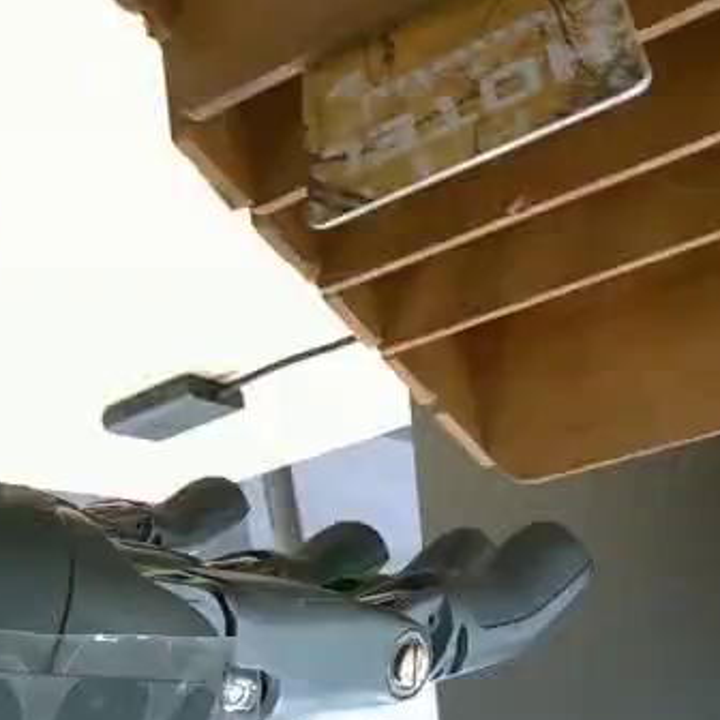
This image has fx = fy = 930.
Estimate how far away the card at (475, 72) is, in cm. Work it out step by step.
Actual span: about 5.4 cm
Edges: (305, 145), (626, 8)
Span in the image = sqrt((626 - 305)^2 + (145 - 8)^2) = 349 px
Depth = focal length * actual span / span in the image = 930 * 5.4 / 349 = 14.4 cm
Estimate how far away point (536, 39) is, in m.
0.14
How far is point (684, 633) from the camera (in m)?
0.30
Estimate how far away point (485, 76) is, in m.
0.14
